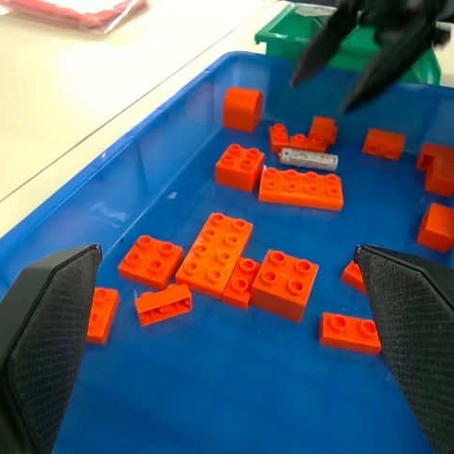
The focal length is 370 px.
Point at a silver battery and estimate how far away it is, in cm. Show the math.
Location: (290, 156)
Edge pixels: (279, 155), (337, 163)
Apparent size = sqrt((337 - 279)^2 + (163 - 155)^2) = 59 px
Physical size: about 4.5 cm
Distance from the camera = focal length * physical size / apparent size = 370 * 4.5 / 59 = 28.2 cm
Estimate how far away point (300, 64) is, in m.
0.292
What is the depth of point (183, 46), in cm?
51.8
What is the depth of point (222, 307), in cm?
21.2
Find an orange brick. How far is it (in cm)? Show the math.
Location: (284, 283)
Edge pixels: (273, 313), (292, 257)
Apparent size = sqrt((292 - 273)^2 + (313 - 257)^2) = 59 px
Physical size: about 3.4 cm
Distance from the camera = focal length * physical size / apparent size = 370 * 3.4 / 59 = 21.3 cm
